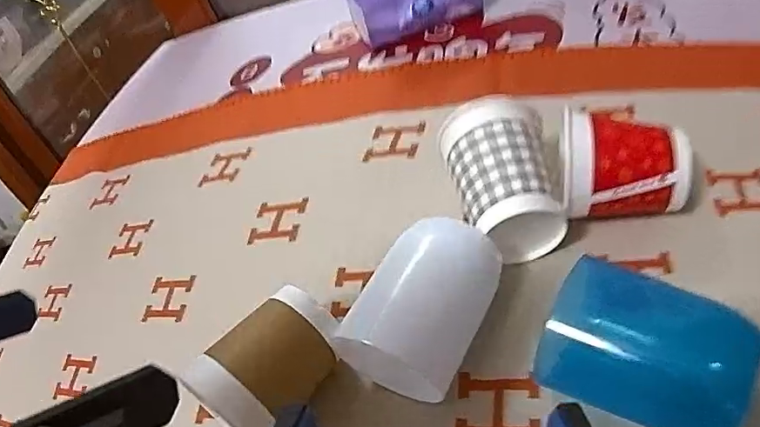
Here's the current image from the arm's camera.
After a horizontal flip of the image, would the white cup at (407, 334) sit on the left side of the blue translucent cup at (663, 357)? Answer: no
If the aim is to nudge the white cup at (407, 334) so it ends up further from the blue translucent cup at (663, 357), should the gripper contact the white cup at (407, 334) on its left or right side from the camera's perspective? Answer: right
